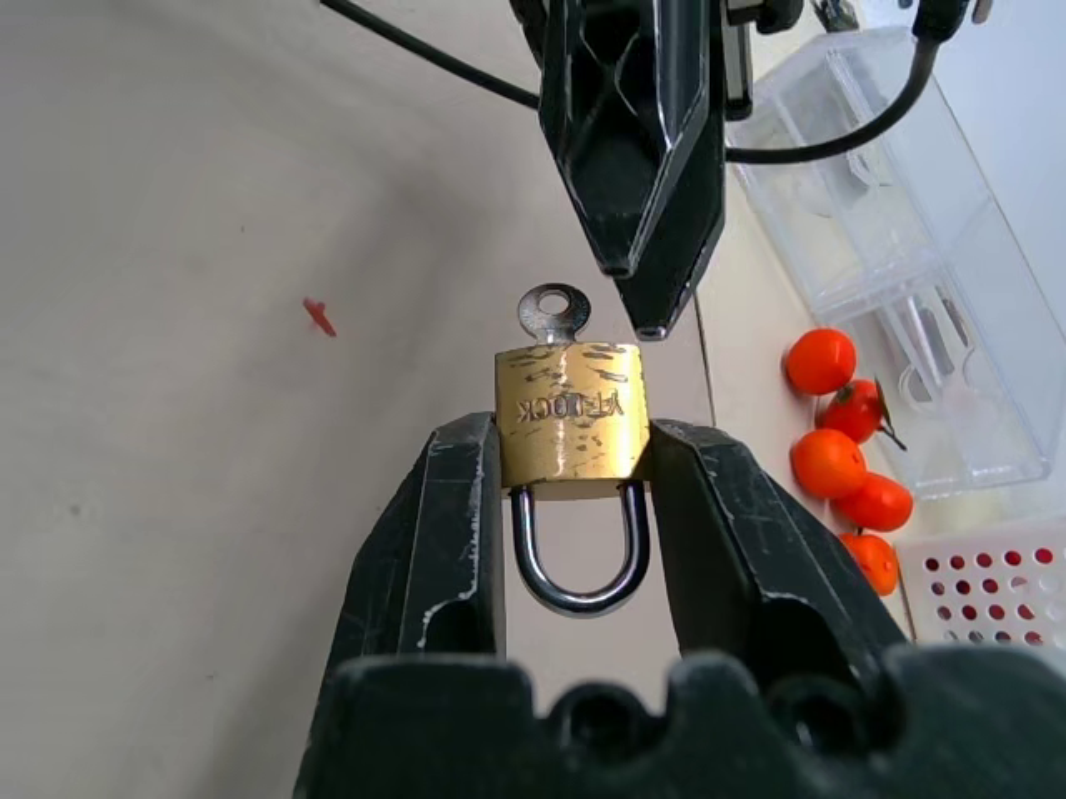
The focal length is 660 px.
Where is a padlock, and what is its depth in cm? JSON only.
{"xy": [572, 403], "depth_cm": 10.1}
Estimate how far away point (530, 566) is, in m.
0.10
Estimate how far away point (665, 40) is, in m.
0.10
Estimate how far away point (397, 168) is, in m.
0.24
